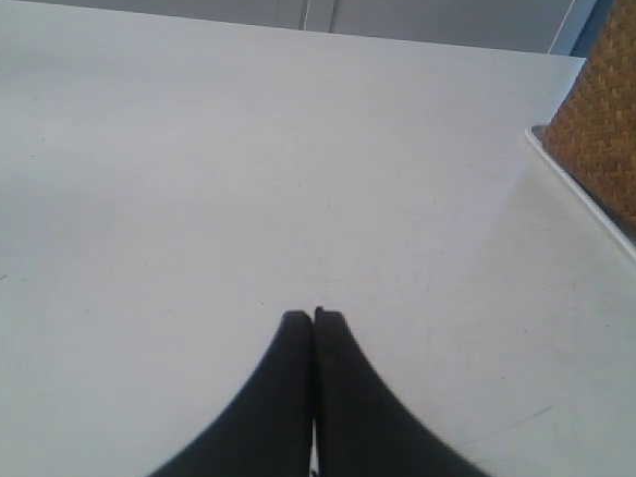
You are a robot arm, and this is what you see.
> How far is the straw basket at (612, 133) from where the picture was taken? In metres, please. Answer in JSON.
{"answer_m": 0.440}
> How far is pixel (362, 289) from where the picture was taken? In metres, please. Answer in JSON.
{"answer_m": 0.346}
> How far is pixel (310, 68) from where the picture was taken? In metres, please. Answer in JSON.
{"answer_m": 0.622}
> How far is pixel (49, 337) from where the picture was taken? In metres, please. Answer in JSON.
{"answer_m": 0.277}
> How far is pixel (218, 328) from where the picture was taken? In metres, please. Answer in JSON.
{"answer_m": 0.300}
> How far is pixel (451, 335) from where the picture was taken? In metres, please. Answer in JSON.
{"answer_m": 0.330}
